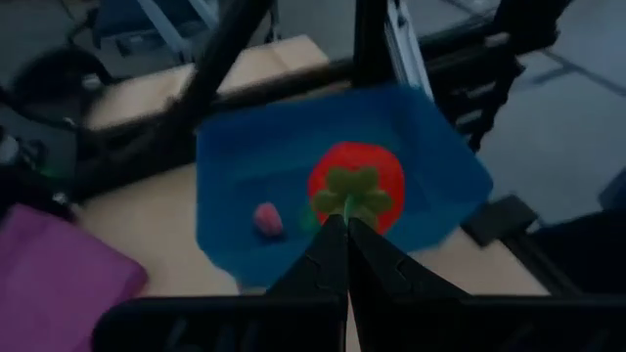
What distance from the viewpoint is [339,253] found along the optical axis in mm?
77

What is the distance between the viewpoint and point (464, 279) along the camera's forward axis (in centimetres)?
22.1

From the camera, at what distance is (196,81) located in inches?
10.48

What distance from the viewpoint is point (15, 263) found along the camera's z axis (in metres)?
0.231

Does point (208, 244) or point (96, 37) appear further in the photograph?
point (96, 37)

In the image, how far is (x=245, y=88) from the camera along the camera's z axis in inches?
13.57

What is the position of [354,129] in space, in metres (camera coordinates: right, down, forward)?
(0.034, -0.043, 0.275)

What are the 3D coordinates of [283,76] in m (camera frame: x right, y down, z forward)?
(-0.036, -0.115, 0.356)

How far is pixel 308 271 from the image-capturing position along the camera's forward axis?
0.068 meters

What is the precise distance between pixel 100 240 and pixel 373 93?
253 mm

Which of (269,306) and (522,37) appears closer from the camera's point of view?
(269,306)

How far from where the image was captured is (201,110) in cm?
28.7

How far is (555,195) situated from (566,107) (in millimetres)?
504

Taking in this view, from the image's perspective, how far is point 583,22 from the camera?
1679mm

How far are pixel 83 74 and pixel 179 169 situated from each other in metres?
0.212

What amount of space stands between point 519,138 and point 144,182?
4.259ft

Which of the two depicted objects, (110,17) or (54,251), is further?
(110,17)
